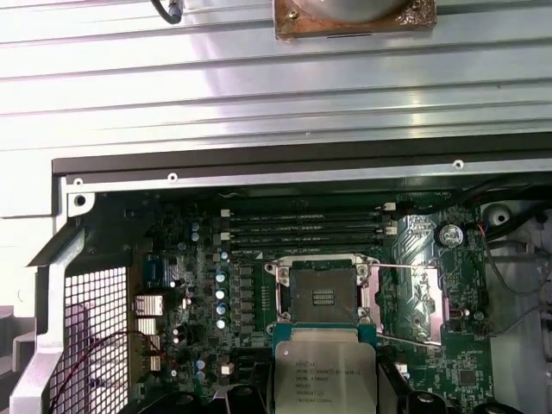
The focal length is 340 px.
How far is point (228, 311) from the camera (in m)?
0.306
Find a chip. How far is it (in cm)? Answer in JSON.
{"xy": [323, 293], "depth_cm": 30.1}
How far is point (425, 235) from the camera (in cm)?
30.0
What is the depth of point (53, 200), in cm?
17.2
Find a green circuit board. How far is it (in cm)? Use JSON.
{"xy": [228, 237], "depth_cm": 29.3}
